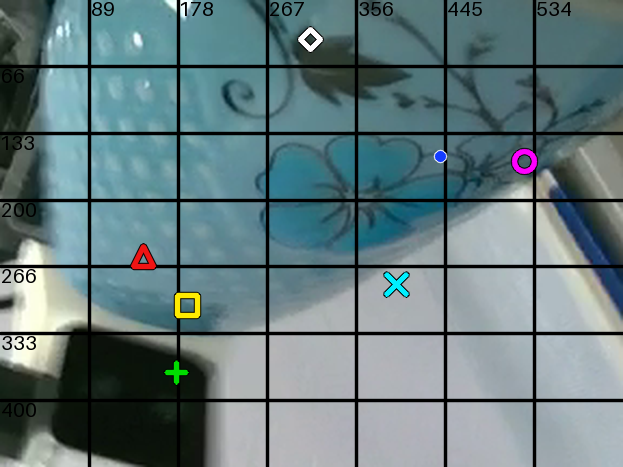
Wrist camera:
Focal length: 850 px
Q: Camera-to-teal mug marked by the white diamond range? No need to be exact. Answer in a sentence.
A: Looking through the camera, the teal mug marked by the white diamond is about 0.09 meters away.
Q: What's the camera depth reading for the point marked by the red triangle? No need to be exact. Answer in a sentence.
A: Seen from the camera, the point marked by the red triangle lies at a depth of 0.13 meters.
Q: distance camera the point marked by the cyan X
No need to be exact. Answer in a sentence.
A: The depth at the point marked by the cyan X is 0.78 meters.
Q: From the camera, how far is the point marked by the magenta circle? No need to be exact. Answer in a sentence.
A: Seen from the camera, the point marked by the magenta circle lies at a depth of 0.11 meters.
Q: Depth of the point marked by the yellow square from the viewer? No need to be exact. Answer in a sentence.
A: The depth of the point marked by the yellow square is 0.15 meters.
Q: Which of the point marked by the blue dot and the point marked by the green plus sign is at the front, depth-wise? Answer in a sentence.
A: Looking at the point marked by the blue dot and the point marked by the green plus sign, what sits nearer the lens is the point marked by the blue dot.
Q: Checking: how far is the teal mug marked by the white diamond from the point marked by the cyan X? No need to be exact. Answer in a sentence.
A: A straight line from the teal mug marked by the white diamond to the point marked by the cyan X would be 0.69 meters long.
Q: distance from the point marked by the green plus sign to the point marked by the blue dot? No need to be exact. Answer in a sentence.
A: The vector from the point marked by the green plus sign to the point marked by the blue dot has a length of 0.13 meters.
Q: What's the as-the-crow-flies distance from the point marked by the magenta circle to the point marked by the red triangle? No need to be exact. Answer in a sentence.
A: As the crow flies, the point marked by the magenta circle to the point marked by the red triangle is 0.06 meters.
